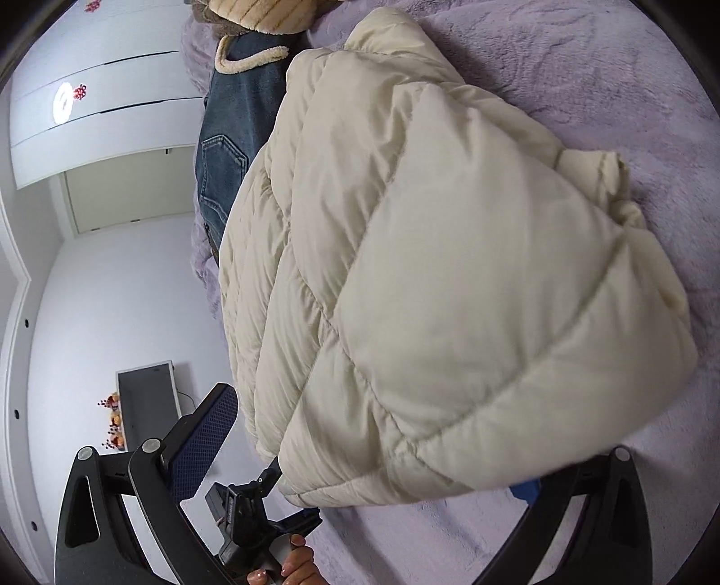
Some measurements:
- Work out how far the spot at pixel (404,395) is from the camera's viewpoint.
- 7 centimetres
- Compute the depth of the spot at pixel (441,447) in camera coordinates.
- 6 centimetres
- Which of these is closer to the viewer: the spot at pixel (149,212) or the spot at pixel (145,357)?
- the spot at pixel (145,357)
